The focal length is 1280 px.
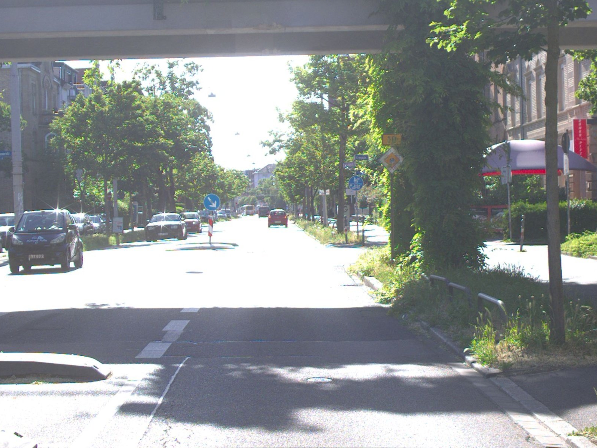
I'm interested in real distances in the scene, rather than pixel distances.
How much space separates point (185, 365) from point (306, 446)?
445 centimetres

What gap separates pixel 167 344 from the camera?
14345 millimetres

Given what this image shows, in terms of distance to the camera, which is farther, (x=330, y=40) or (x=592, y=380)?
(x=330, y=40)

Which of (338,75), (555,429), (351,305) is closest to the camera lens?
(555,429)

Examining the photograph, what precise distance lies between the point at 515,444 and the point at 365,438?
0.99 m

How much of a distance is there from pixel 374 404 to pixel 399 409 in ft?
0.93

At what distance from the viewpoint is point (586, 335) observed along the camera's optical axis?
38.4ft

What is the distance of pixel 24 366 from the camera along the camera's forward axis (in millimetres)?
11258

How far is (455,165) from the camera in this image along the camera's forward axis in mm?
21390

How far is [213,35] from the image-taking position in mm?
22973

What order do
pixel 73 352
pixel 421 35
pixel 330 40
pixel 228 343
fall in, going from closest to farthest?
pixel 73 352, pixel 228 343, pixel 421 35, pixel 330 40

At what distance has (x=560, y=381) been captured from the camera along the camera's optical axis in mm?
10792

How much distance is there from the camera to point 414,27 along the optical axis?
73.8ft

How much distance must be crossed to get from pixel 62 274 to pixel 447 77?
12.0 meters

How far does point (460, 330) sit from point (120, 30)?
10380 millimetres

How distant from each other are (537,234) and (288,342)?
29603 millimetres

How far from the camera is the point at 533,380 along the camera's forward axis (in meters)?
11.0

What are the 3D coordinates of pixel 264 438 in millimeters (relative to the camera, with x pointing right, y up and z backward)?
(-228, -1416, -8493)

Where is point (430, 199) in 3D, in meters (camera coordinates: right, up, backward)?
(2.24, 0.41, -21.73)

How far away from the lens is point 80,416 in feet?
30.9

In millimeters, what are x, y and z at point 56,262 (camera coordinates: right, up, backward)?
(-6121, -956, -32386)

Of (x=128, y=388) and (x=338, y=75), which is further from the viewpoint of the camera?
(x=338, y=75)

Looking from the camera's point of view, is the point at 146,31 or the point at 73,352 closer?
the point at 73,352
